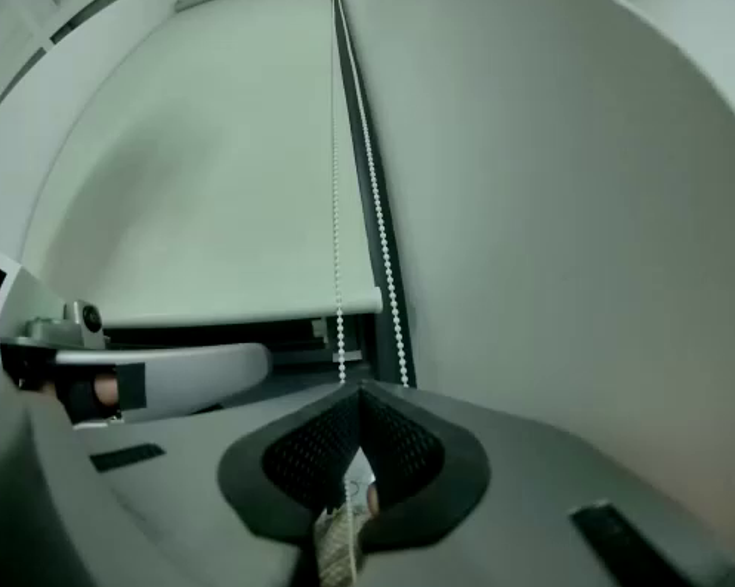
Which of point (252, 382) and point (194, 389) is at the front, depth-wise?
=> Point (194, 389).
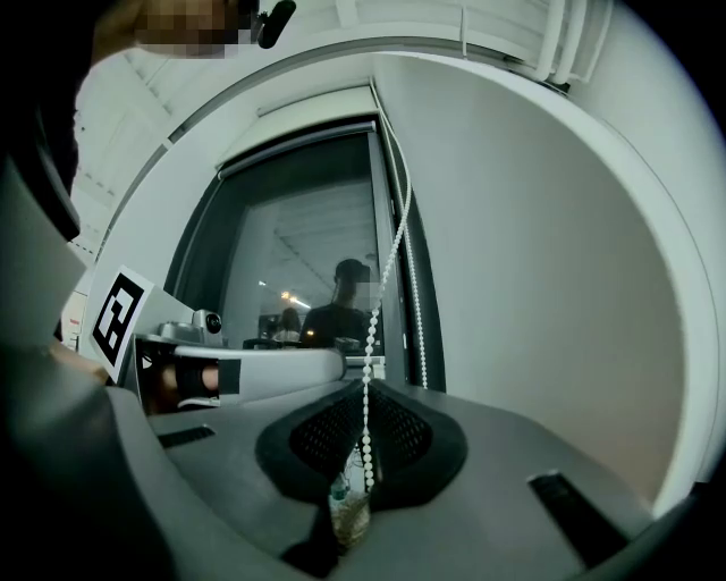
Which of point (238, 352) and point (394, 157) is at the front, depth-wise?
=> Point (238, 352).
